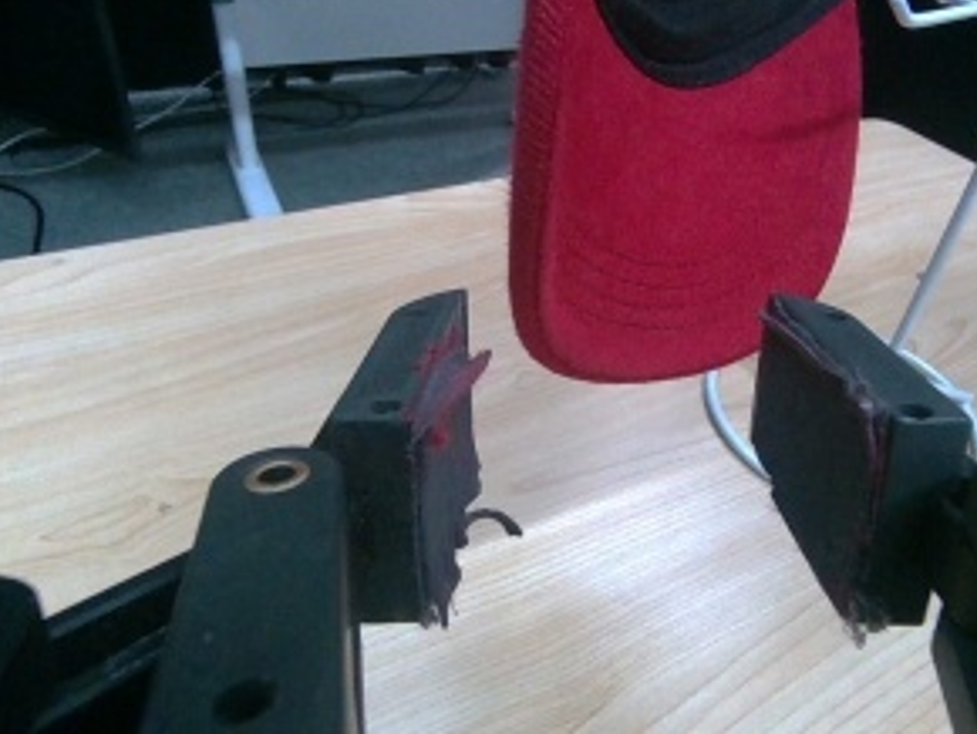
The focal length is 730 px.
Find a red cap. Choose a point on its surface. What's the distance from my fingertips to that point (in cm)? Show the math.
Where the fingertips would meet: at (615, 372), depth: about 11.2 cm
Red cap: at (685, 139), depth: about 18.0 cm
Ahead = object depth - fingertip depth = 18.0 - 11.2 = 6.8 cm
Right of the fingertips: about 2.4 cm
Down from the fingertips: about -5.3 cm
Total distance = sqrt(ahead^2 + right^2 + down^2) = sqrt(6.8^2 + 2.4^2 + (-5.3)^2) = 8.9 cm
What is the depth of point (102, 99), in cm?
136.2
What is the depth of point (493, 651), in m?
0.246
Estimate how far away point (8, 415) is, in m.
0.303
